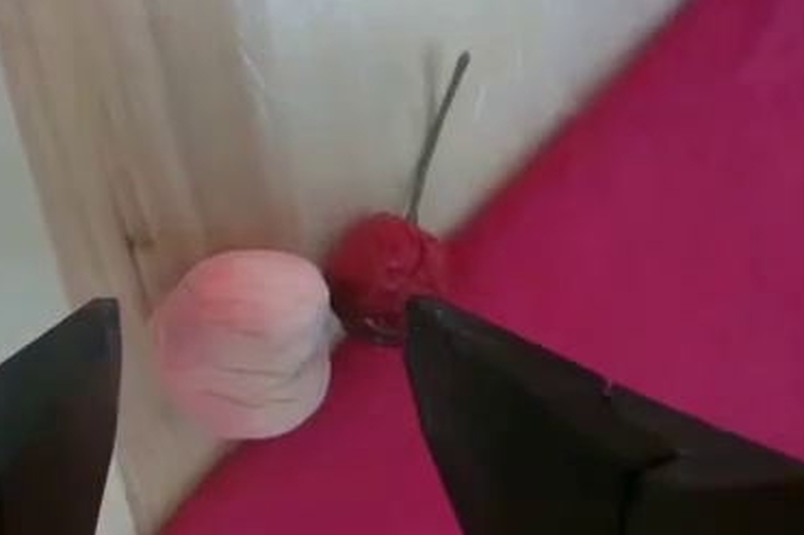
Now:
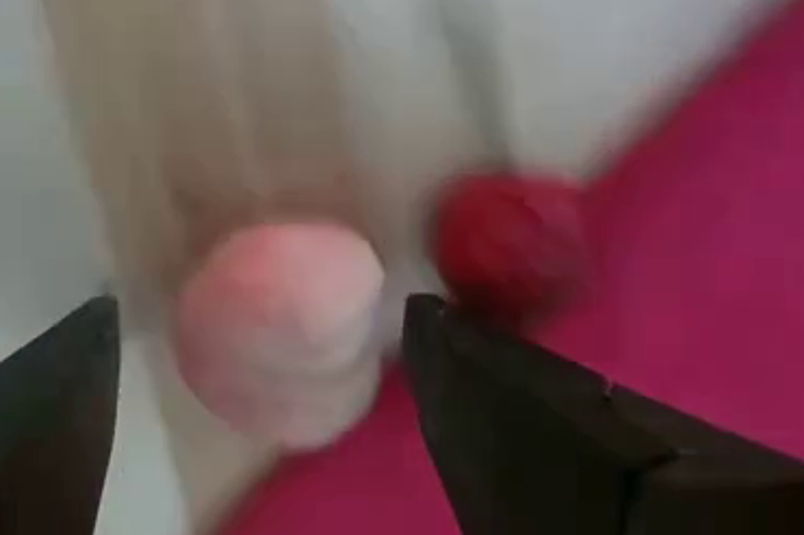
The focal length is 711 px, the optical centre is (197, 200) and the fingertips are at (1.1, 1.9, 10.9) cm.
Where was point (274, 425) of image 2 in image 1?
[233, 419]
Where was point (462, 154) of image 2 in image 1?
[357, 202]
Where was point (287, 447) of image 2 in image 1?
[243, 438]
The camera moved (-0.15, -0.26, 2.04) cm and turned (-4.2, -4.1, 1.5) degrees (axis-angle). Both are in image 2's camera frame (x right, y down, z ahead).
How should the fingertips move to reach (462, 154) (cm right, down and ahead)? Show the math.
Match in image 1: (357, 202)
Lens distortion: small
Corrected for the turn = (357, 202) rotated by (4.2, 4.1, -1.5) degrees = (411, 144)
Parallax in x = 411 - 462 = -51 px
Pixels from centre = 411 - 197 = 214 px
Depth = (focal length * move right - pixels from centre * move ahead) / parallax = (711 * (-0.15) - 214 * 2.04) / (-51) = (-106.65 - 436.56) / (-51) = -543.21 / (-51) = 10.7 cm
Right of the camera = (x - centre x) * depth / focal length = (462 - 197) * 10.7 / 711 = 4.0 cm
Down from the camera = (y - centre y) * depth / focal length = (154 - 200) * 10.7 / 711 = -0.7 cm
From the fingertips = (right, down, depth) - fingertips = (4.0, -0.7, 10.7) - (1.1, 1.9, 10.9) = (2.9, -2.6, -0.2) cm
Between the fingers? no
